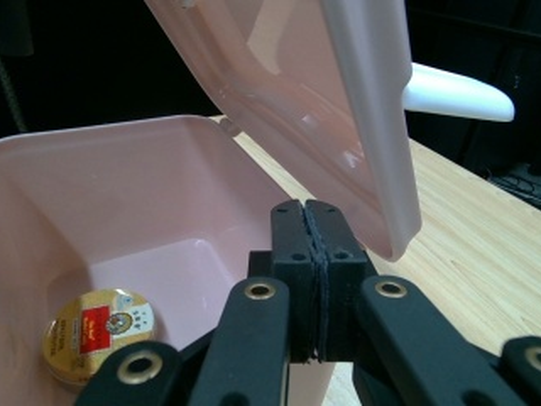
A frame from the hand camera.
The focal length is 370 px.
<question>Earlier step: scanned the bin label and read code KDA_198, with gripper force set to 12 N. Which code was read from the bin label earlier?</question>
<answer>KDA_198</answer>
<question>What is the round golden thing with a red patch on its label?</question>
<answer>It looks like a small tin with a printed lid.</answer>
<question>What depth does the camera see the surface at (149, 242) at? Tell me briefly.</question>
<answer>13.4 inches from the camera.</answer>
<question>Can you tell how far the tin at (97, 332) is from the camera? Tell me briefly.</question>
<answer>Somewhere near 9.6 inches.</answer>
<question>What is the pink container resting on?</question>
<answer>The pink container is on a light wood-grain table.</answer>
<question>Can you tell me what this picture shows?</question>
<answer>A black robotic gripper is in front of an open pink container on a light wooden surface, with a small round item inside the container.</answer>
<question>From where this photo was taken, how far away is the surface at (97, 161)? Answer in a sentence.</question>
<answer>The depth is 10.9 inches.</answer>
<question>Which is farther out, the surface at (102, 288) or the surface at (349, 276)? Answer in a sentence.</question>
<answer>The surface at (102, 288) is further.</answer>
